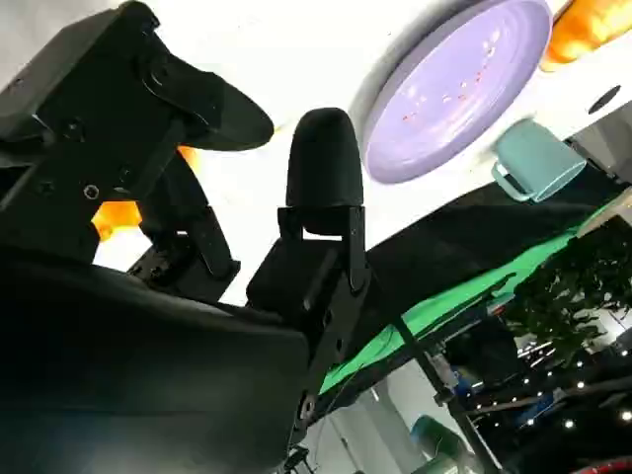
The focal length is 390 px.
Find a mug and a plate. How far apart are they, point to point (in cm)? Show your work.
Mug: pixel (533, 163), depth ~ 50.4 cm
Plate: pixel (454, 89), depth ~ 36.4 cm
Gap in the image plane ~ 16.0 cm
Depth gap = 50.4 - 36.4 = 14.0 cm
Distance = sqrt(gap in the image plane**2 + depth gap**2) = sqrt(16.0**2 + 14.0**2) = 21.3 cm
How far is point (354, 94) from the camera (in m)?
0.30
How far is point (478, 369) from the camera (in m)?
2.83
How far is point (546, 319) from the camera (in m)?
3.47
